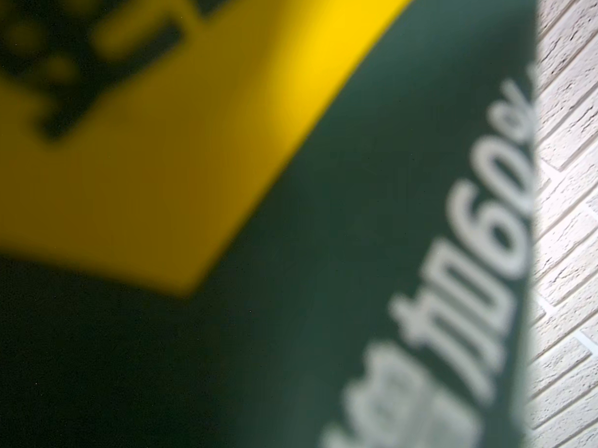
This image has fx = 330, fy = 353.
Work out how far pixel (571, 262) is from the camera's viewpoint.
45.7 centimeters.

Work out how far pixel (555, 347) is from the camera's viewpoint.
50.0 centimeters.

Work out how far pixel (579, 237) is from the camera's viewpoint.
44.4 centimeters.

